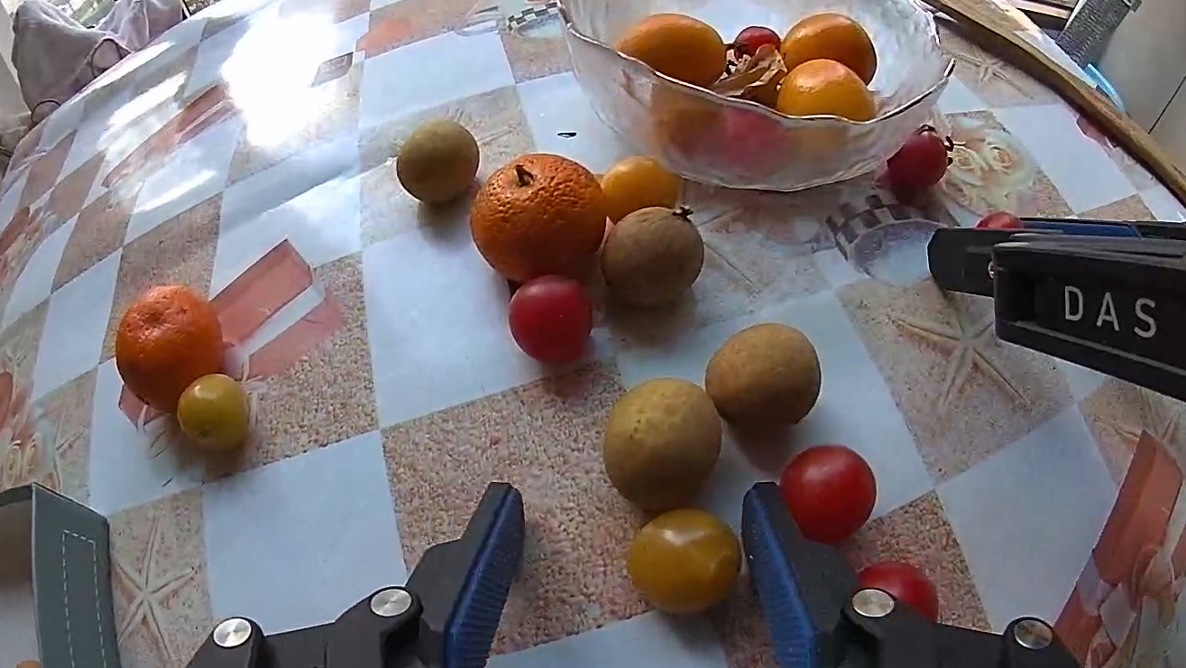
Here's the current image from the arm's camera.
the red cherry tomato located at (x=548, y=316) depth from viewpoint: 0.131 m.
the red cherry tomato located at (x=548, y=316) grip opening: 0.020 m.
